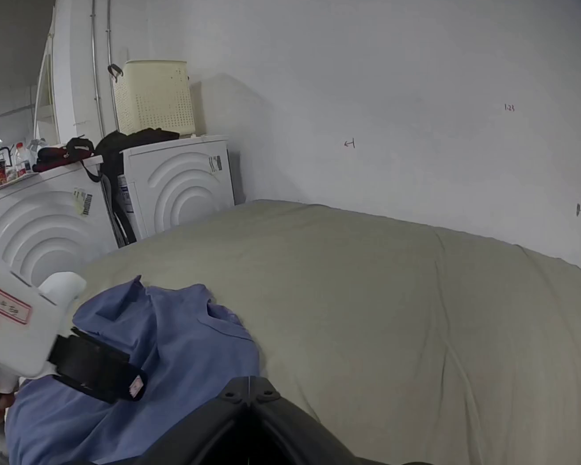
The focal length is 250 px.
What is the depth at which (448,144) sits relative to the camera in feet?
2.595

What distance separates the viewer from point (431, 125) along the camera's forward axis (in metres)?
0.807

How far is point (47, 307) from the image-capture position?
0.379 feet

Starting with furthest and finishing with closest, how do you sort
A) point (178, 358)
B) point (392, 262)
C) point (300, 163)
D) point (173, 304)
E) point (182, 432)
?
1. point (300, 163)
2. point (392, 262)
3. point (173, 304)
4. point (178, 358)
5. point (182, 432)

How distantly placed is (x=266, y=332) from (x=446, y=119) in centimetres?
93.6

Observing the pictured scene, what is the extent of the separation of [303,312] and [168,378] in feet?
0.737

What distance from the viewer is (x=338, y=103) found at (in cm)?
98.3

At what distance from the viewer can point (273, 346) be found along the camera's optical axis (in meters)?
0.312

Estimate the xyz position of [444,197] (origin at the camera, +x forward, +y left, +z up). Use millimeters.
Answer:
(853, -585, 150)

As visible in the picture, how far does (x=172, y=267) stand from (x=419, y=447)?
0.585m

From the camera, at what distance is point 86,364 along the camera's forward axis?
13.8cm

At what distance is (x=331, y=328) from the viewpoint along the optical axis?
345mm

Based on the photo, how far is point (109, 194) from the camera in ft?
2.564

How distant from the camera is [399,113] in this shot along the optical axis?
861 millimetres

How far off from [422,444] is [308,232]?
60.9 centimetres

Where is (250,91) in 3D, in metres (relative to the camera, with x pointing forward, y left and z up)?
(1.186, 0.177, 0.742)

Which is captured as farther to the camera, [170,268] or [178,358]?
[170,268]

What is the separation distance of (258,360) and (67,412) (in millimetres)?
257

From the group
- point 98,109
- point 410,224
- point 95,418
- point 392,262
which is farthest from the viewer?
point 98,109

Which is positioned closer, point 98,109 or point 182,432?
point 182,432

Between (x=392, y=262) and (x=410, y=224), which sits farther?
(x=410, y=224)

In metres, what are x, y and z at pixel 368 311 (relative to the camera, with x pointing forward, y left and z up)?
(0.378, -0.127, -0.121)

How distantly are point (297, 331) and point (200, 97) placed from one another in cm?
155.5
